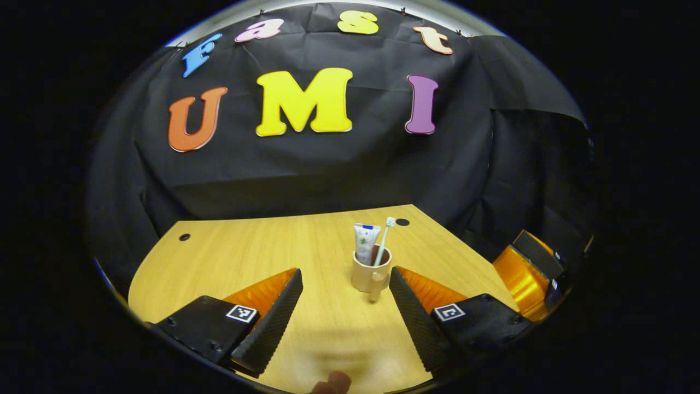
Out of pixel (x=377, y=194) and pixel (x=408, y=120), the one further from the camera is pixel (x=377, y=194).
Pixel (x=215, y=215) lies at roughly 58 cm from the camera.
The picture puts pixel (x=416, y=111) at a depth of 50 cm.
Pixel (x=338, y=166) is at a depth of 56 cm.
The distance between the lens and pixel (x=291, y=138) is 52 cm.
Pixel (x=342, y=163) is at a depth of 56 cm.
